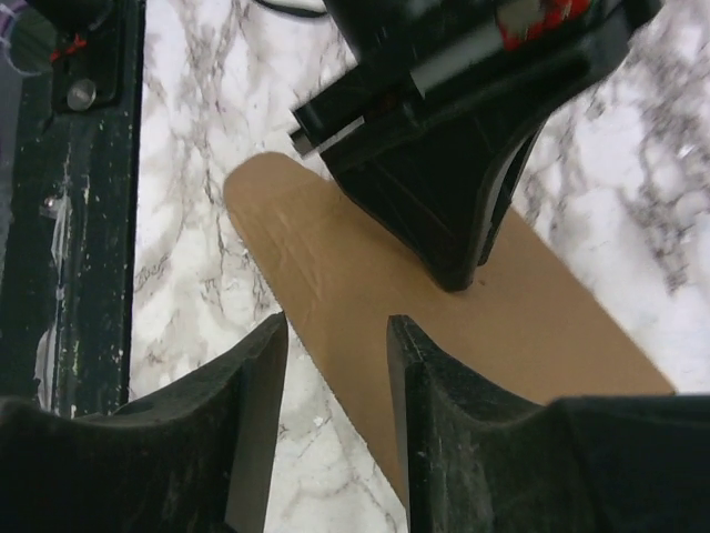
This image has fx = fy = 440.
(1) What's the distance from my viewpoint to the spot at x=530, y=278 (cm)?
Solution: 21.7 centimeters
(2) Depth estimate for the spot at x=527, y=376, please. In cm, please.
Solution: 19.5 centimeters
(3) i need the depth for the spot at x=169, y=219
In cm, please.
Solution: 35.0 centimeters
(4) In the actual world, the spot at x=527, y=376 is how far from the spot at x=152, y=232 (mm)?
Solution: 298 millimeters
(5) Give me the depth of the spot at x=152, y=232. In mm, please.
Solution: 352 millimeters
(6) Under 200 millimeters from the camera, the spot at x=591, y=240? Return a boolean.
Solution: false
